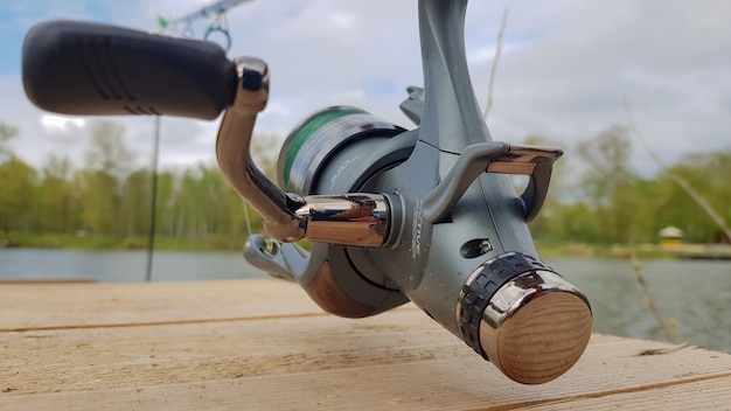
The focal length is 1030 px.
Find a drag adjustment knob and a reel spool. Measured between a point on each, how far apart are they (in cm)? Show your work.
Drag adjustment knob: at (524, 318), depth ~ 22.2 cm
Reel spool: at (328, 146), depth ~ 29.9 cm
Offset across the image ~ 6.1 cm
Depth offset = 29.9 - 22.2 = 7.7 cm
Total distance = sqrt(offset across the image**2 + depth offset**2) = sqrt(6.1**2 + 7.7**2) = 9.8 cm
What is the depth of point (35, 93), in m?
0.195
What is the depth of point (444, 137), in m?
0.262
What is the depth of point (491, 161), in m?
0.235
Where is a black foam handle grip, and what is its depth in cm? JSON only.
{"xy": [125, 72], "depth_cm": 19.5}
